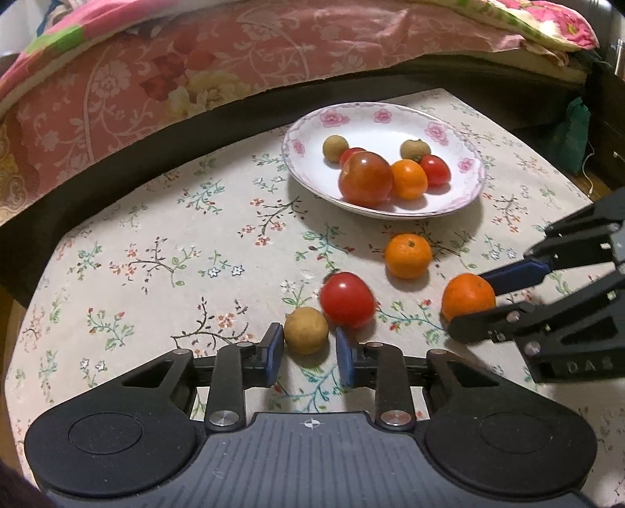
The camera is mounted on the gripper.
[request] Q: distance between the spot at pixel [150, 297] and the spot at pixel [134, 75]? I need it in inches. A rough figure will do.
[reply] 8 inches.
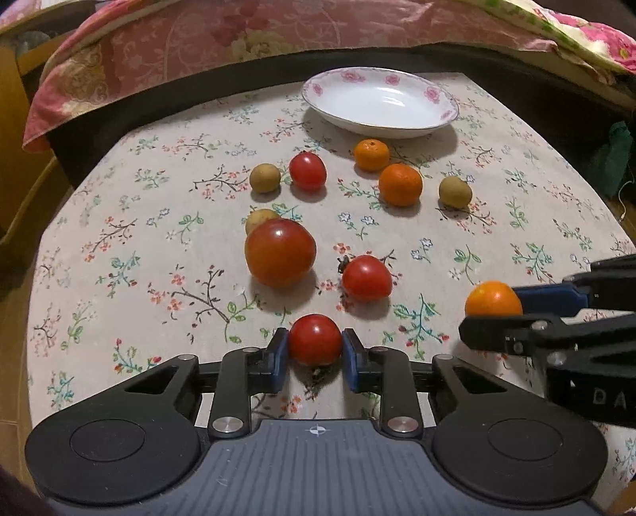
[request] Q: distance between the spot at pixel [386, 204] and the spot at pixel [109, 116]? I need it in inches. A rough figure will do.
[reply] 16 inches.
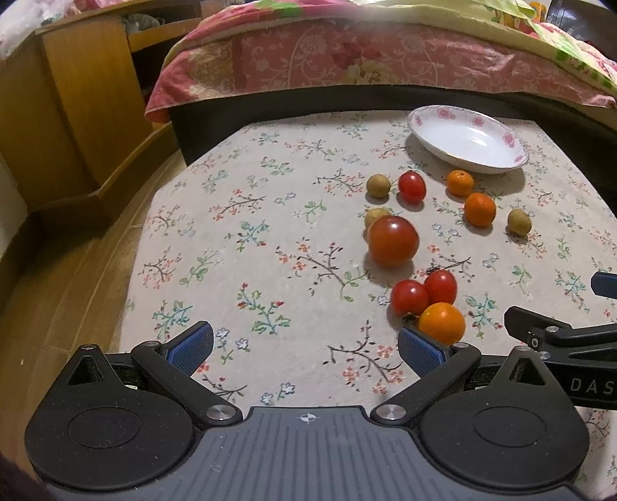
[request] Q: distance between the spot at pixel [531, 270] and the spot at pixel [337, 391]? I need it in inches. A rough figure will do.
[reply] 9 inches.
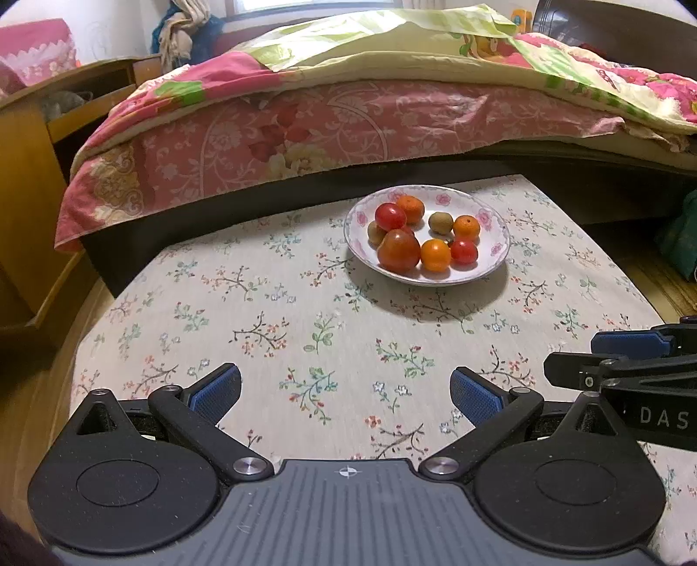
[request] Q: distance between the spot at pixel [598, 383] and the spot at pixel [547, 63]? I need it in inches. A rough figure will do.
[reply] 33 inches.
